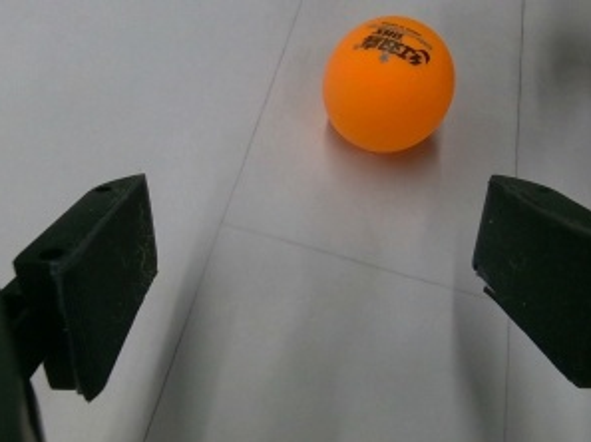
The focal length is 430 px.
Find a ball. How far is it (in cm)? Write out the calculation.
Pixel: (389, 82)
Opposite edges: (323, 84), (454, 84)
Span in the image = 454 - 323 = 131 px
True span ≈ 3.8 cm
Distance = focal length · true span / span in the image = 430 · 3.8 / 131 = 12.5 cm
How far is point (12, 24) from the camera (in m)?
0.16
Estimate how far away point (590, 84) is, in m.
0.17
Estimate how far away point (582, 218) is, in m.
0.07
